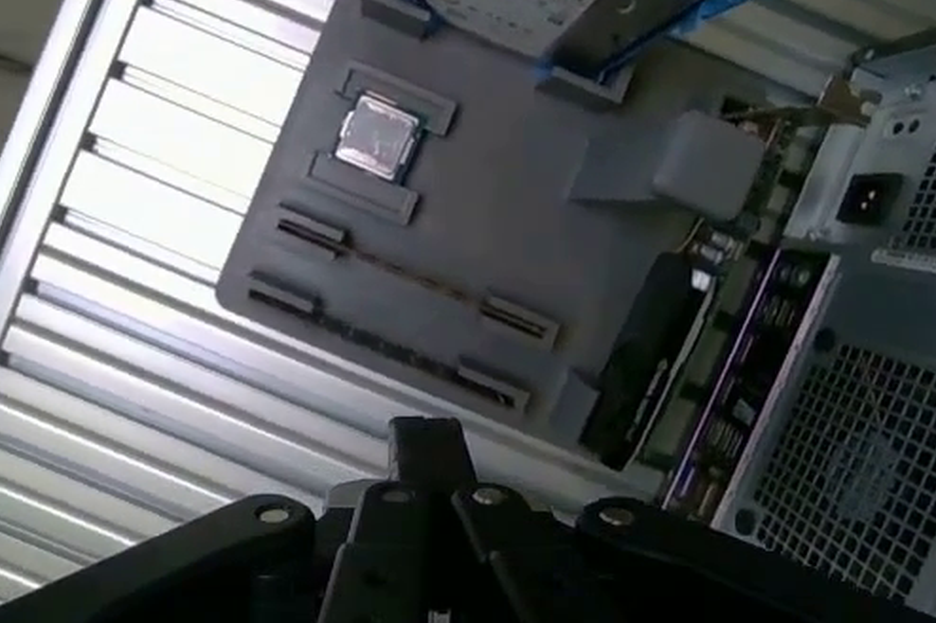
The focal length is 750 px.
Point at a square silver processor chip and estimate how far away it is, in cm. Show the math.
Position in the image: (378, 137)
Opposite edges: (344, 119), (410, 152)
Apparent size = √((410 − 344)² + (152 − 119)²) = 74 px
Physical size ≈ 3.5 cm
Distance from the camera = focal length × physical size / apparent size = 750 × 3.5 / 74 = 35.5 cm
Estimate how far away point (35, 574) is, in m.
0.381
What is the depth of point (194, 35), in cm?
37.5
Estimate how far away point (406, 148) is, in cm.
35.8
